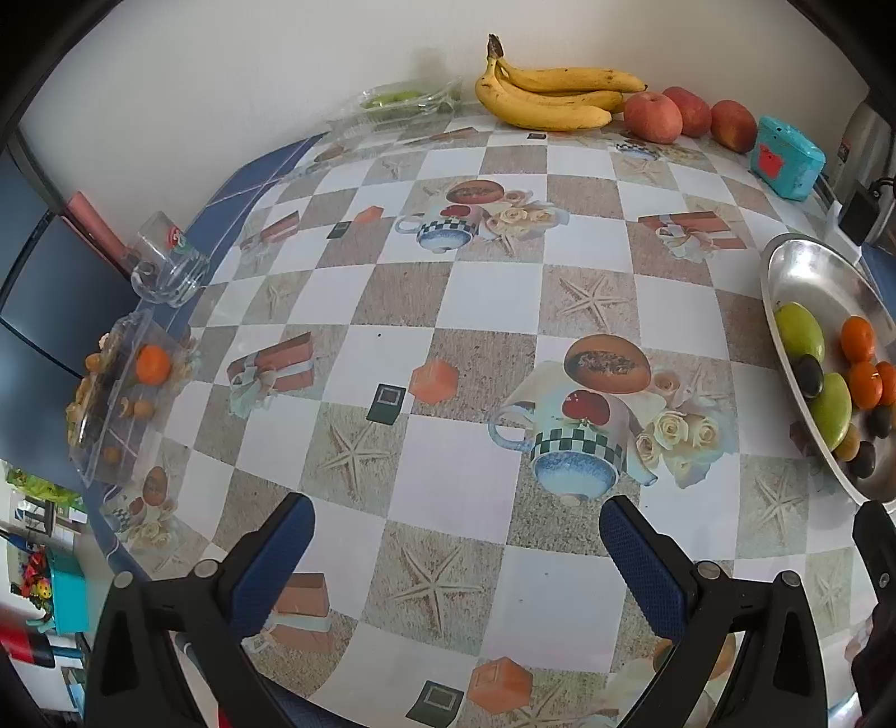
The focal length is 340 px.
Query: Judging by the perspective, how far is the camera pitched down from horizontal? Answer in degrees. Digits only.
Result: 59
